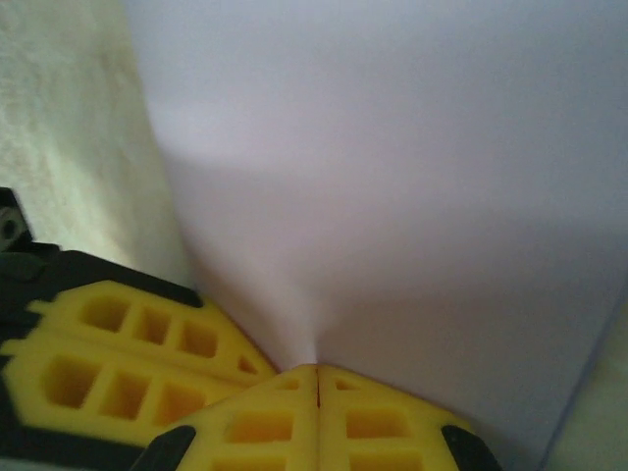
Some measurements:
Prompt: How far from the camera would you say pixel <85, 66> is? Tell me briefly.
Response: Approximately 0.160 meters.

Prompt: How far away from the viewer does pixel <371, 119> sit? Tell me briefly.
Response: About 0.071 meters.

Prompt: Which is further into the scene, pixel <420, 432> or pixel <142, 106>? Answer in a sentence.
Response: I think pixel <142, 106>.

